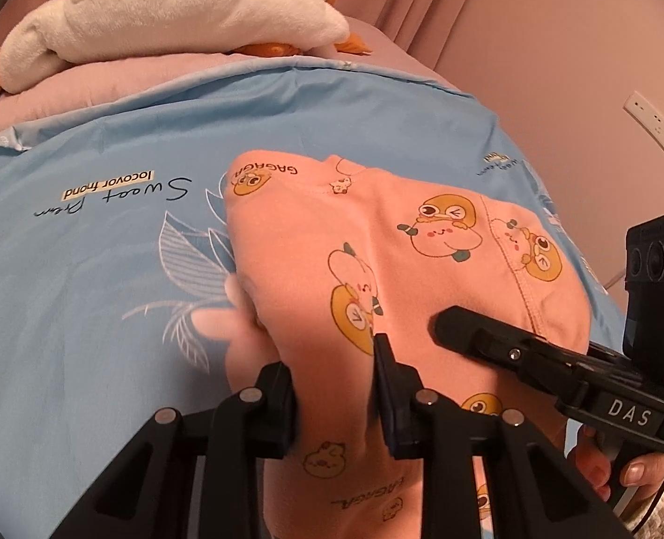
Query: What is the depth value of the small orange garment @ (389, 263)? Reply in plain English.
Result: Roughly 0.137 metres from the viewpoint.
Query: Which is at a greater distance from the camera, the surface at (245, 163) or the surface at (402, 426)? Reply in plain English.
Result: The surface at (245, 163) sits farther back.
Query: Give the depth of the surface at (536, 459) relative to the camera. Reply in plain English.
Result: 0.046 metres or so.
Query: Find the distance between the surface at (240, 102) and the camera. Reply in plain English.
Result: Maybe 0.282 metres.
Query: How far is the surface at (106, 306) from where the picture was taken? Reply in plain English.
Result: Estimated at 0.154 metres.
